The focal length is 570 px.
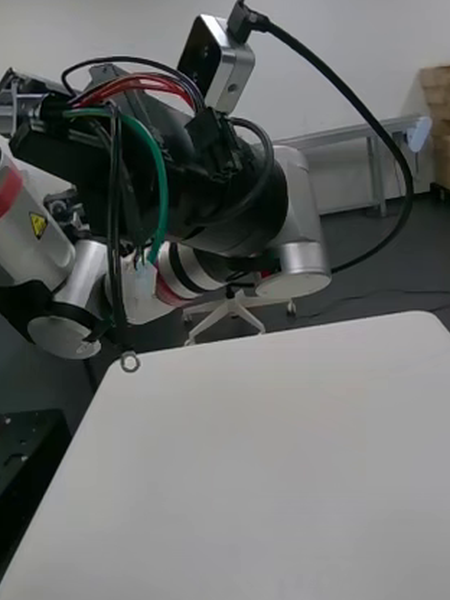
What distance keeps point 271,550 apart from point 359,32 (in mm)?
4994

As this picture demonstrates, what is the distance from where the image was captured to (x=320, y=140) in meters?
5.04

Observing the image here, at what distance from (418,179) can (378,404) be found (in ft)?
15.78

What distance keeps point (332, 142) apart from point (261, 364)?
4.31 meters

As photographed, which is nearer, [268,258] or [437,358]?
[268,258]

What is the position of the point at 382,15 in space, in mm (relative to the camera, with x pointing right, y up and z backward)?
(1346, 2431, -4756)

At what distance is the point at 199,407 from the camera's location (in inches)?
41.43

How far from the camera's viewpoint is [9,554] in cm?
190.8

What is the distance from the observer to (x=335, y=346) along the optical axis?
117.5cm

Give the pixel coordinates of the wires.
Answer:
[162, 175]

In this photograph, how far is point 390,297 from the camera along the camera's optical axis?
3.35 meters

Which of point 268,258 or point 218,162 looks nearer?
point 218,162

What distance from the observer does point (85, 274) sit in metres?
0.60

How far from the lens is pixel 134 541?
0.75m

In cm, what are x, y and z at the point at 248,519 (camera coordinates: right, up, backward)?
(3.1, -29.0, -74.5)

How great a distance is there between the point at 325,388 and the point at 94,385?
199.6 cm

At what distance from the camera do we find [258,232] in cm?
41.2

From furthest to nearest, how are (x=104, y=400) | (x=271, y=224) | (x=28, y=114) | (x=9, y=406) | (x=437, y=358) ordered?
1. (x=9, y=406)
2. (x=104, y=400)
3. (x=437, y=358)
4. (x=271, y=224)
5. (x=28, y=114)
